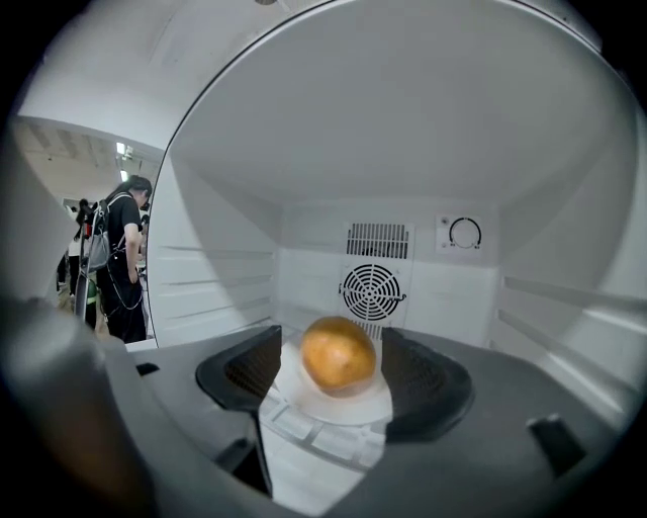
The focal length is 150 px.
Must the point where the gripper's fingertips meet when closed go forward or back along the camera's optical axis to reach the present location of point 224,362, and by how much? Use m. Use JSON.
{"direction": "back", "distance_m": 0.066}

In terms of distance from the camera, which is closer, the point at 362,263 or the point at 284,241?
the point at 362,263

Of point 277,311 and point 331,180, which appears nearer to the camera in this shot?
point 331,180

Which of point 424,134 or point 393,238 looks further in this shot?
point 393,238

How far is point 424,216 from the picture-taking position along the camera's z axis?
0.653ft

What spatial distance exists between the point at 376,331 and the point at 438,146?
24.2 cm

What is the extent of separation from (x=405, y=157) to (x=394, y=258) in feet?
0.456

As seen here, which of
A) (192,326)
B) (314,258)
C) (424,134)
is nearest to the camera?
(424,134)

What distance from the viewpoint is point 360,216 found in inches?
9.42

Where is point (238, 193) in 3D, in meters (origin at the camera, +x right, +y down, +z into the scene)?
(-0.124, -0.085, 0.189)

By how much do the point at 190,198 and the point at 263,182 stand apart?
0.312ft

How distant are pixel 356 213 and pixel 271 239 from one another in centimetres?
15.1

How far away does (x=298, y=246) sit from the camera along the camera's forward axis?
280 mm

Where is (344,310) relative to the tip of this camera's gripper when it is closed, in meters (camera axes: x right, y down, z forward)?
(0.037, 0.040, 0.136)

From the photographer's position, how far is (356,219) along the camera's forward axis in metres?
0.243

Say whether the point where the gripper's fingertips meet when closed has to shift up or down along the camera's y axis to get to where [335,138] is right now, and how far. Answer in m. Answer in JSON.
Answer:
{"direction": "up", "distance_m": 0.150}

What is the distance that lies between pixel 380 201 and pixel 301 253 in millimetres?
161

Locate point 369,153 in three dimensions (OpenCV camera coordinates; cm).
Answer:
(3.9, -9.2, 12.2)

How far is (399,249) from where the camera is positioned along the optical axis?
212 millimetres

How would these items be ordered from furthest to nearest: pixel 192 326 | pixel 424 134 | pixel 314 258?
1. pixel 314 258
2. pixel 192 326
3. pixel 424 134

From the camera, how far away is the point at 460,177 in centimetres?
11.7

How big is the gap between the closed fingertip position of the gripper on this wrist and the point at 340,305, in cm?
14.6

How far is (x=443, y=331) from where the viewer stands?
17.7 centimetres

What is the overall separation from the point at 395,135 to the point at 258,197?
0.664ft

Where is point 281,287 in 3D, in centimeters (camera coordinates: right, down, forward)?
(-8.7, 6.6, 28.7)

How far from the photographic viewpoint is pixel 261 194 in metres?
0.216

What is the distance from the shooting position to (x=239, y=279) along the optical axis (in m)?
0.212
